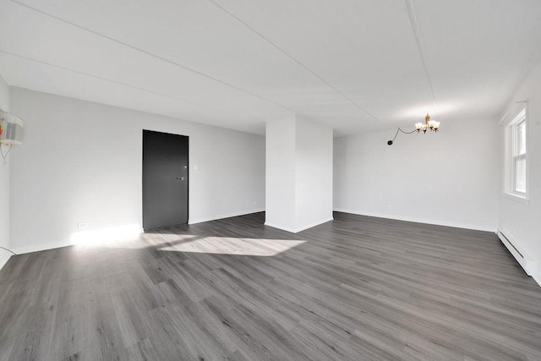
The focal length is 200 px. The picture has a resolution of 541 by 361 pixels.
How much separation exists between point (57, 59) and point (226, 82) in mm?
1877

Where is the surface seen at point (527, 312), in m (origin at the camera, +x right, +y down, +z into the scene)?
(2.27, 1.17, 1.78)

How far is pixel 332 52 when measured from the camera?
2160mm

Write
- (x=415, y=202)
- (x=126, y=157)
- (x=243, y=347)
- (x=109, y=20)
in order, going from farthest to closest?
(x=415, y=202)
(x=126, y=157)
(x=109, y=20)
(x=243, y=347)

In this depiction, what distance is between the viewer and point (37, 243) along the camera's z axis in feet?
10.3

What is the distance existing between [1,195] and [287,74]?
13.5 ft

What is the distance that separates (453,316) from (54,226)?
5.36 m

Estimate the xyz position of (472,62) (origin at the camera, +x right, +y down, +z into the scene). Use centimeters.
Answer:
(233, -136, 231)

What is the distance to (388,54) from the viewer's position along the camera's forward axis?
218 centimetres

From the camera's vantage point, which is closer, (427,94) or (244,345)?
(244,345)

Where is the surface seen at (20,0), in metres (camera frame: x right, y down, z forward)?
(-1.88, -1.35, 1.51)

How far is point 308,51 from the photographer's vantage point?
214 cm

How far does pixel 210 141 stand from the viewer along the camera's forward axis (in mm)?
5297

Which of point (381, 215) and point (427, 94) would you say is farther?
point (381, 215)

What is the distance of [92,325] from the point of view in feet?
5.34

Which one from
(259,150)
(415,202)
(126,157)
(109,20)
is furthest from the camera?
(259,150)

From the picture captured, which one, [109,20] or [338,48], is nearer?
[109,20]

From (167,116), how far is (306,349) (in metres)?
4.79

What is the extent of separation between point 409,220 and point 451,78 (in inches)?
152

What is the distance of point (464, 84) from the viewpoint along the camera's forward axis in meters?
2.89

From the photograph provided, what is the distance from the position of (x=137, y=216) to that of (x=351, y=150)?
20.0 ft

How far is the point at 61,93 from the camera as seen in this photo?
3.23 metres

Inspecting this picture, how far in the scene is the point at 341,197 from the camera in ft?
22.1
